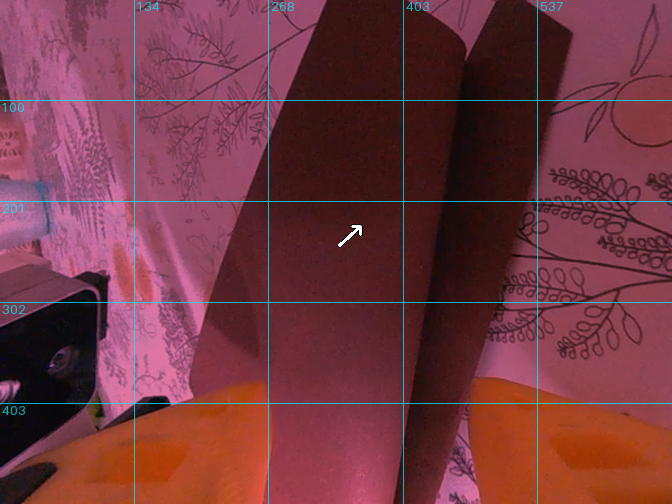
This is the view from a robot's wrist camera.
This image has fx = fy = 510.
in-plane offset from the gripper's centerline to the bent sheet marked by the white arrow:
left by 0.1 inches, up by 1.2 inches
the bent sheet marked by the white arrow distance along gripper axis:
0.5 inches
